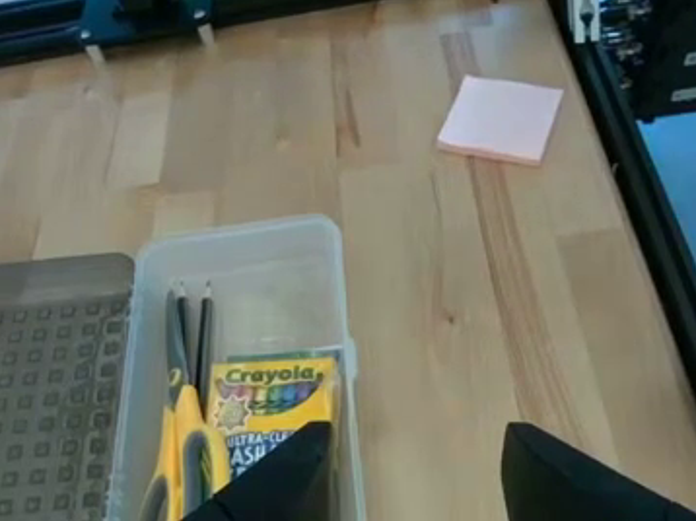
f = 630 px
Prompt: For avoiding the yellow-handled scissors located at (183, 453), which lateral direction is correct for the gripper?
Response: right

Prompt: Based on the image, should the gripper go right or left to line up with the green-and-yellow crayon box located at (271, 416)?
Response: left

